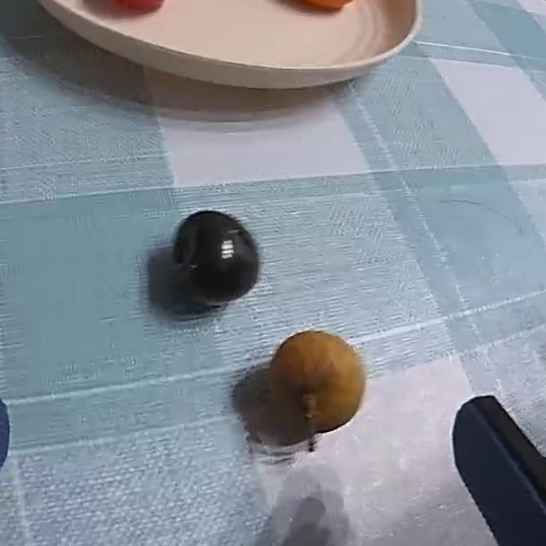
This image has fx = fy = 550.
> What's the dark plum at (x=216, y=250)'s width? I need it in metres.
0.028 metres
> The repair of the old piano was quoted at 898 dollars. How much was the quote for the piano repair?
898 dollars
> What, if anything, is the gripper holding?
The gripper doesn't appear to be holding anything.
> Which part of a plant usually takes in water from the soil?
The roots
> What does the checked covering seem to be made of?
It seems to be made of woven fabric.
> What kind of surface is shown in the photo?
It is a surface covered with a blue and white checked cloth.
